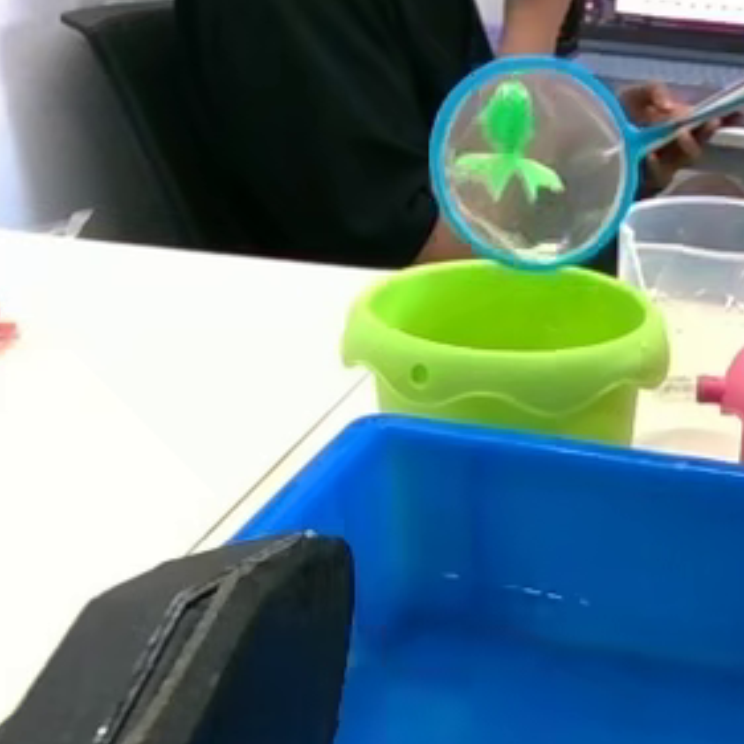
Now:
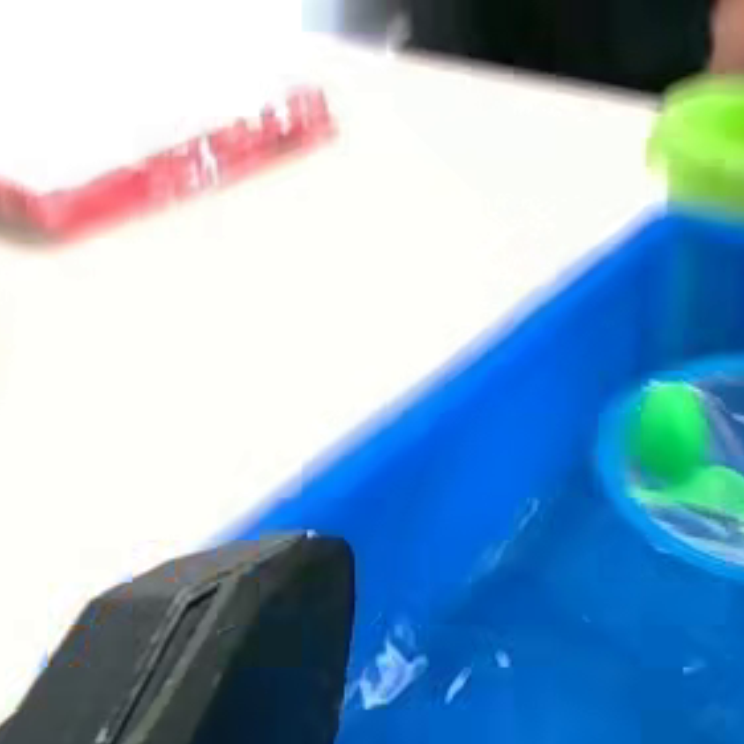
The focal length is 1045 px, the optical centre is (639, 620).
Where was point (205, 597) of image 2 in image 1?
on the gripper
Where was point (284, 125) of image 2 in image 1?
out of view
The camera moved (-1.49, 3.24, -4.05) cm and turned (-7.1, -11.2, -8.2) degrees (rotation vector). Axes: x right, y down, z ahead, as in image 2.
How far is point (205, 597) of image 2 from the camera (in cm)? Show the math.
Match in image 1: it moves with the camera, so can't triangulate
Depth: about 7.2 cm
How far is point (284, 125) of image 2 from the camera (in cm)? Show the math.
Match in image 1: out of view, so can't triangulate
Depth: about 60.7 cm
